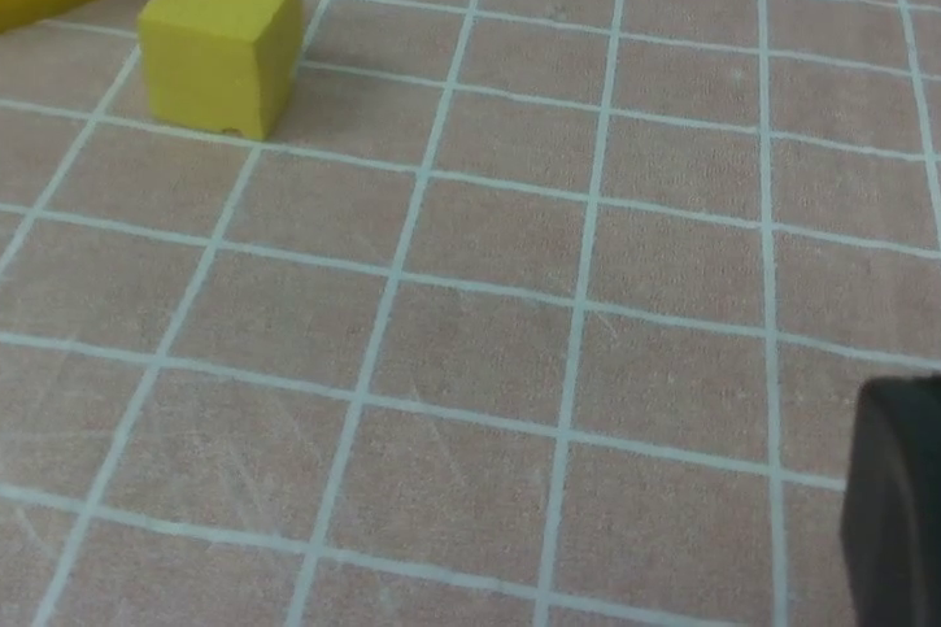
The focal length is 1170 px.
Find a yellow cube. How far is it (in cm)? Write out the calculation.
Location: (223, 12)
Edge pixels: (138, 30), (295, 62)
Span in pixels = sqrt((295 - 138)**2 + (62 - 30)**2) = 160 px
Real span ~ 4.5 cm
Distance from the camera = focal length * real span / span in pixels = 1170 * 4.5 / 160 = 32.9 cm
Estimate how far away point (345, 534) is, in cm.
24.8
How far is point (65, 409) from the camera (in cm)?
26.7
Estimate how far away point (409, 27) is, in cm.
38.3
